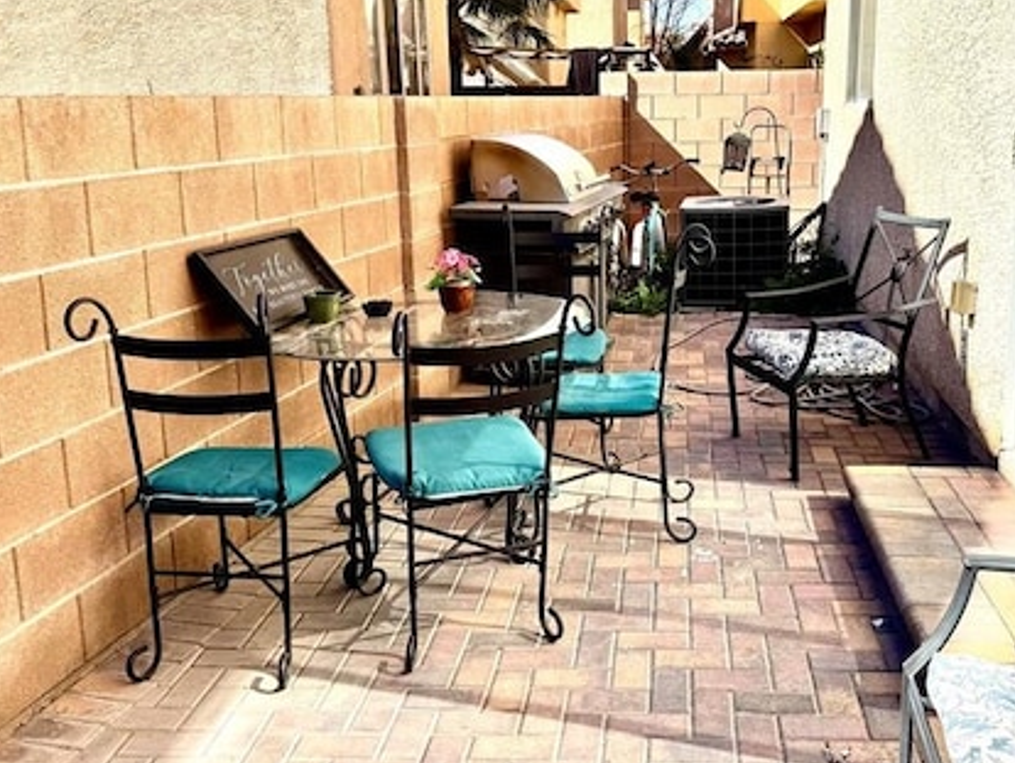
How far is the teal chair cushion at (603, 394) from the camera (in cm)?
379.7
